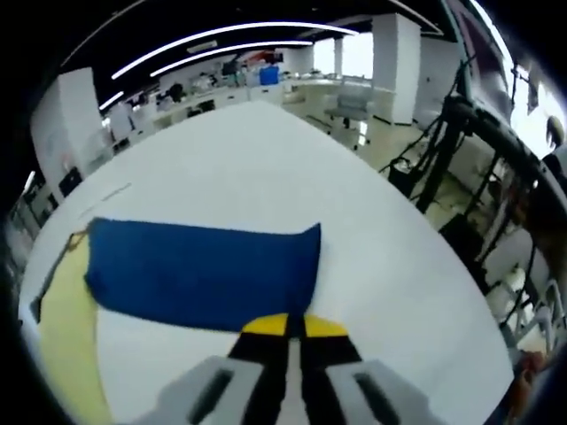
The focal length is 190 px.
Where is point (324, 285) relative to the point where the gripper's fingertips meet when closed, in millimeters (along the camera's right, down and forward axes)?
(13, -13, 2)

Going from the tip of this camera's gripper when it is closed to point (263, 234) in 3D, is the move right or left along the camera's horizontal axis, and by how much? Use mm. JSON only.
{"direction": "left", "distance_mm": 36}

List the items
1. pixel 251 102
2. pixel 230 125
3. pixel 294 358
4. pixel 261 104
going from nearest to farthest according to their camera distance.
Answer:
1. pixel 294 358
2. pixel 230 125
3. pixel 261 104
4. pixel 251 102

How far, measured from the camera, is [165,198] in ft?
0.79

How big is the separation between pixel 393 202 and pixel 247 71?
2.50 metres

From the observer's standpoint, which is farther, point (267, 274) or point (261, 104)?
point (261, 104)

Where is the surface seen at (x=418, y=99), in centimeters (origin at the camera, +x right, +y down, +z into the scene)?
(266.0, -266.9, 251.0)

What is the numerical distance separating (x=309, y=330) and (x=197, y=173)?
0.964 feet

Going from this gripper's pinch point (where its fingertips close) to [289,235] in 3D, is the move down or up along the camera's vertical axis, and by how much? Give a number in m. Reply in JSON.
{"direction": "up", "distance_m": 0.047}

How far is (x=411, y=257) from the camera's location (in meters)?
0.14

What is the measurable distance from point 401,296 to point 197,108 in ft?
16.78

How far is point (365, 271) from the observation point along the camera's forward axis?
133 millimetres

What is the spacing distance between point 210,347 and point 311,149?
306 mm

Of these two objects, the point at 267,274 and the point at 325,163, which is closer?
the point at 267,274

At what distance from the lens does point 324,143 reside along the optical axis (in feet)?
1.02

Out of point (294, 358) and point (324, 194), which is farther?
point (324, 194)

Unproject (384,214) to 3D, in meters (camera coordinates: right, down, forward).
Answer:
(0.097, -0.013, 0.178)

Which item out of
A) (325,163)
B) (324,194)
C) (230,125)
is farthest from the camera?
(230,125)

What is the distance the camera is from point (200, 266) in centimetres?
14.0

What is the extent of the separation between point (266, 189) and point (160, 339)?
200 millimetres

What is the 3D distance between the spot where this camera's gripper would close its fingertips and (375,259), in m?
0.07

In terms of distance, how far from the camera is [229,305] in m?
0.12

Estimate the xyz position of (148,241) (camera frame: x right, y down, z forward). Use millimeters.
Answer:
(-155, 15, 158)

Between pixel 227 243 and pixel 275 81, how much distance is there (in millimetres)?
2461

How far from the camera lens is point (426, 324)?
9.9 cm

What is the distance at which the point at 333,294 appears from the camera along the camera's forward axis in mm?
125

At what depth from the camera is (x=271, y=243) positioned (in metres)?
0.16
